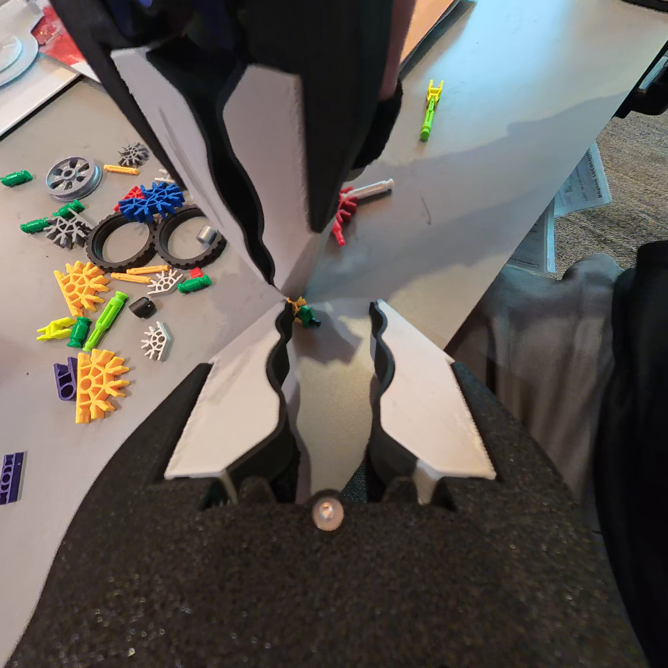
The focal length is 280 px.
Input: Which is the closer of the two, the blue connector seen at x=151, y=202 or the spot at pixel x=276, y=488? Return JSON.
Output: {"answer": "spot at pixel x=276, y=488"}
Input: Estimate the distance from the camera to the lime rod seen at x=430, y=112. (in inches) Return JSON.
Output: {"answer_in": 7.5}
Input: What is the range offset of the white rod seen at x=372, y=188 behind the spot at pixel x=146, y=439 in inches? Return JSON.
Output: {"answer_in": 4.1}
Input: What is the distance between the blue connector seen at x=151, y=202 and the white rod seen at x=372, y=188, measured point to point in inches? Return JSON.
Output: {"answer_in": 5.4}
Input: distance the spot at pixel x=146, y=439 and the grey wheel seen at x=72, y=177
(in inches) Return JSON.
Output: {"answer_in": 9.0}
